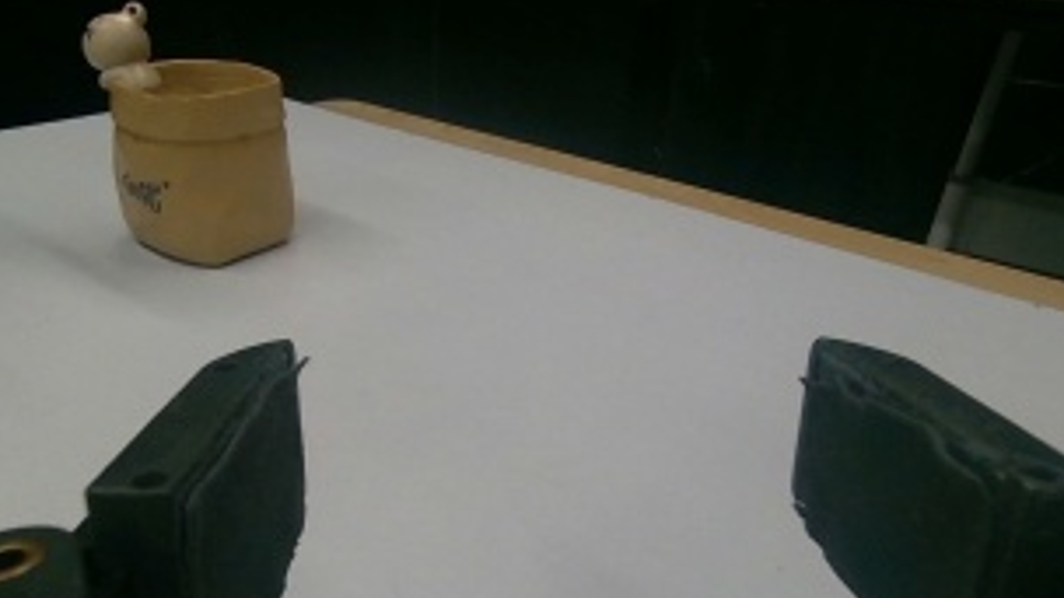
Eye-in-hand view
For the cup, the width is 0.075 m.
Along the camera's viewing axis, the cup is 0.325 m out.
